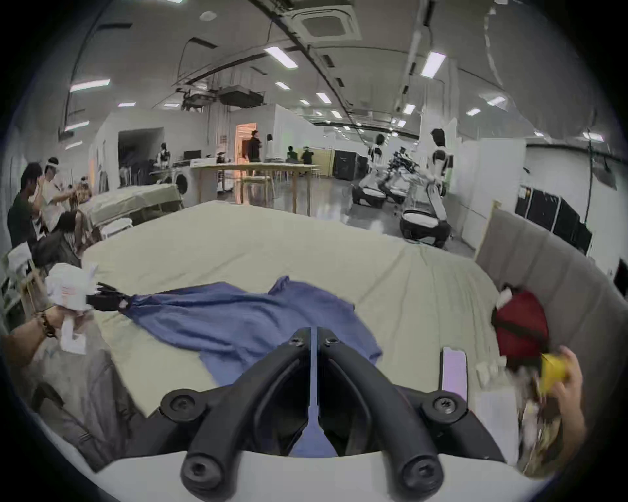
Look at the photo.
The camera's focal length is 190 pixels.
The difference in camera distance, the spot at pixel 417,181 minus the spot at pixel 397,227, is 0.55 m.
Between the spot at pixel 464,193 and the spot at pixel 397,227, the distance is 1.46 m.
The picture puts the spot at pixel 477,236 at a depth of 2.08 m.
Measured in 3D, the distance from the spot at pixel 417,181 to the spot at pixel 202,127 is 8.03 m.
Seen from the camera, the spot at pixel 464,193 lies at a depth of 2.39 m.
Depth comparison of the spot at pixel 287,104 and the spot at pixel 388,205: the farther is the spot at pixel 287,104.
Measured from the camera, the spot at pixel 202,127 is 5.66 m away.
